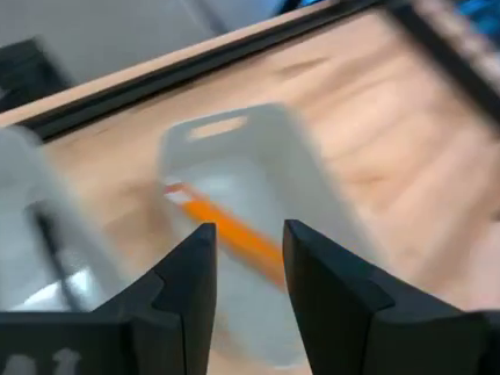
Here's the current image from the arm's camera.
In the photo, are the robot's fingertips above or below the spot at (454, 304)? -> The robot's fingertips appear above the spot at (454, 304) in the photo.
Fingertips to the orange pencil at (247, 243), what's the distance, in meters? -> 0.221 m in a straight line.
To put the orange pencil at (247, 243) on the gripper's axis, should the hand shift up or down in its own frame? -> You'd move down.
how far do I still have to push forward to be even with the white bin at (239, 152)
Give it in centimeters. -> Approx. 28.7 cm.
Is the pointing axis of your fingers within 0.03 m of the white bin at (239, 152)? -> no
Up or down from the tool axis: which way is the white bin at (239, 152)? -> Shift down.
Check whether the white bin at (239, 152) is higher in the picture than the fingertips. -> Yes.
